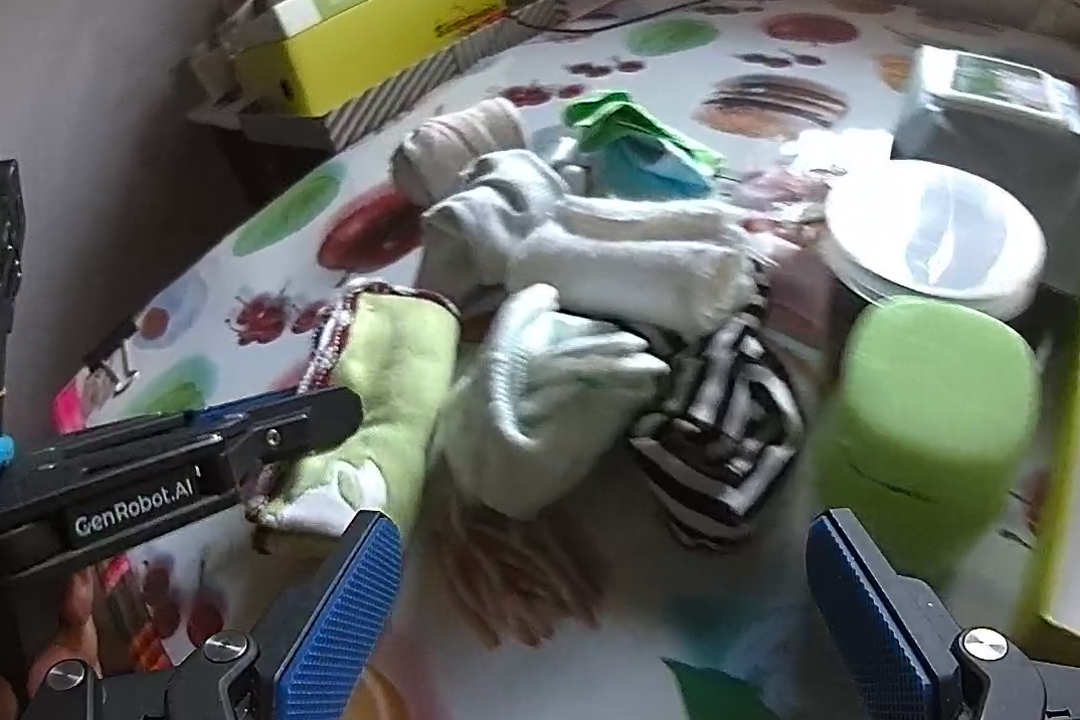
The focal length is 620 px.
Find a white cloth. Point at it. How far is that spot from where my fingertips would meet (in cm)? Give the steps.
Where the fingertips would meet: pixel (604, 522), depth ≈ 12.9 cm
White cloth: pixel (553, 387), depth ≈ 17.6 cm
Forward = object depth − fingertip depth = 17.6 − 12.9 = 4.7 cm
Right of the fingertips ≈ -1.4 cm
Down from the fingertips ≈ -2.6 cm
Distance = √(forward² + right² + down²) = √(4.7² + (-1.4)² + (-2.6)²) = 5.6 cm
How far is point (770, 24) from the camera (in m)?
0.49
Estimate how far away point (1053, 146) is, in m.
0.18
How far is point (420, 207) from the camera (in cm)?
35.4
